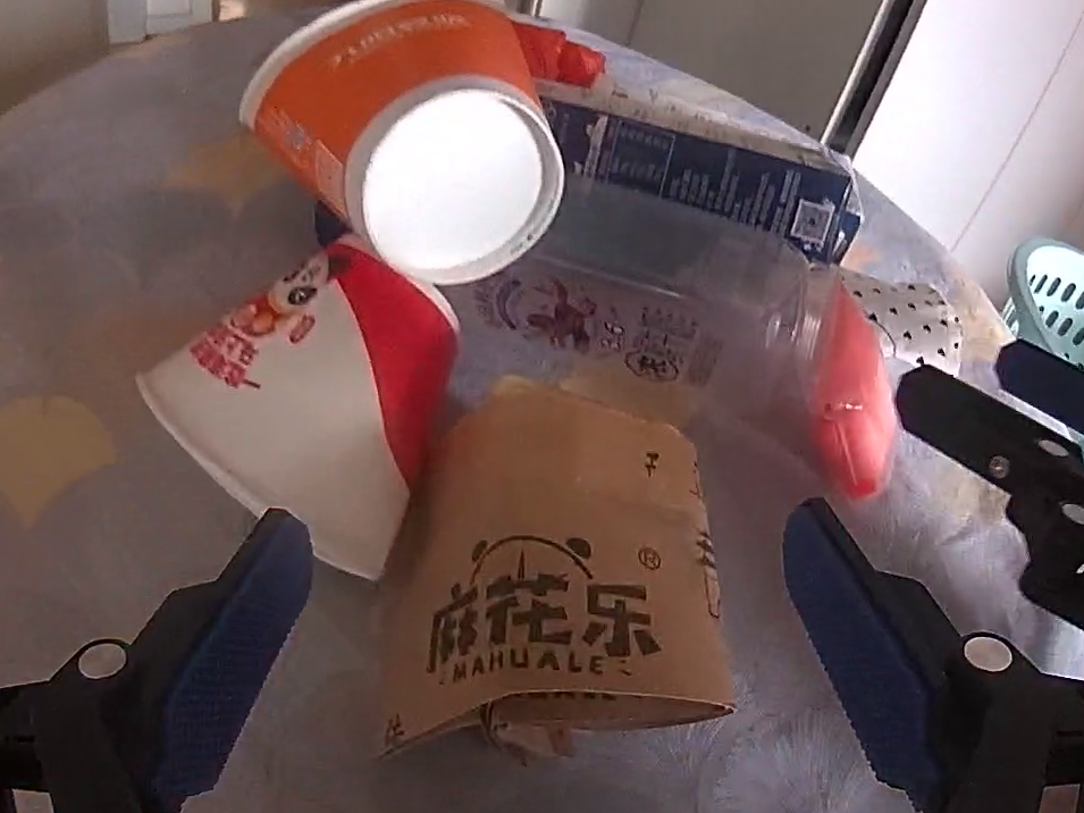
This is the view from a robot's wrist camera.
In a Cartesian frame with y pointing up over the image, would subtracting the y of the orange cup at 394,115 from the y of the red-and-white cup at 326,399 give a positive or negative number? Negative
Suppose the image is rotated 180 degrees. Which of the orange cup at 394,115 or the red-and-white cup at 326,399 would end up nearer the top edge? The red-and-white cup
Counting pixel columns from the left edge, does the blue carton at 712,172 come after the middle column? Yes
